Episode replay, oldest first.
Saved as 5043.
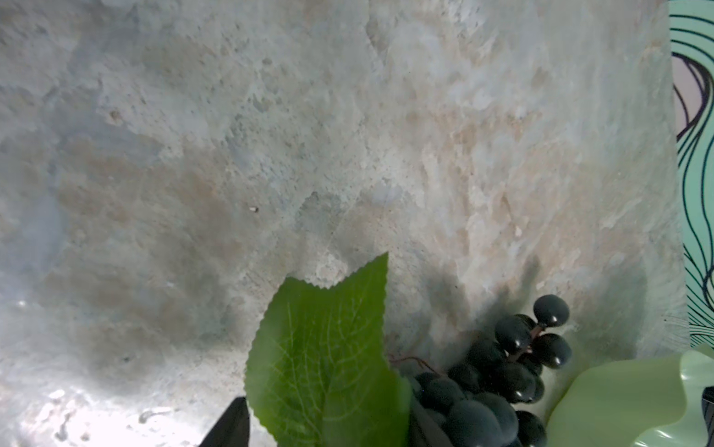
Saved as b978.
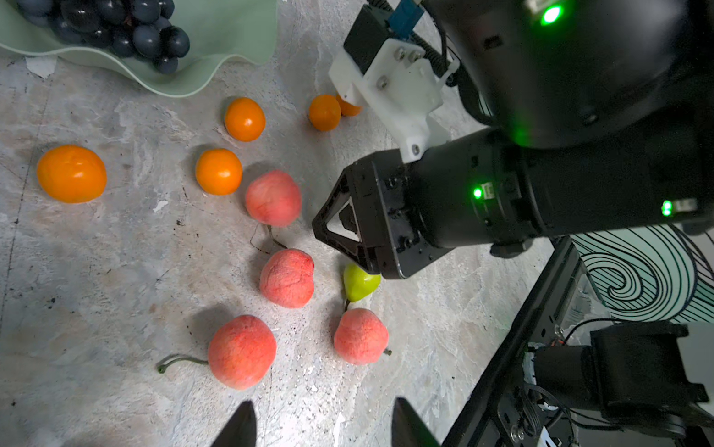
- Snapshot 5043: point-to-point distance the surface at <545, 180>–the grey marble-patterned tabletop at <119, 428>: 241 mm
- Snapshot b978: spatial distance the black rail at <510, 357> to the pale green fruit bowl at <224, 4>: 462 mm
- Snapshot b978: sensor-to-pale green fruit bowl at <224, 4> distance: 263 mm
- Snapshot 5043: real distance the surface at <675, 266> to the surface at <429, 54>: 465 mm
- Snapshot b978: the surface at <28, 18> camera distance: 171 mm
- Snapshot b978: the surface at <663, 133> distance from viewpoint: 112 mm
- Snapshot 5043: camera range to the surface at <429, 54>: 136 mm
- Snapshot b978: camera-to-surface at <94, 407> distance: 152 mm
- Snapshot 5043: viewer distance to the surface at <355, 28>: 114 mm
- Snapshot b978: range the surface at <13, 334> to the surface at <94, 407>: 55 mm
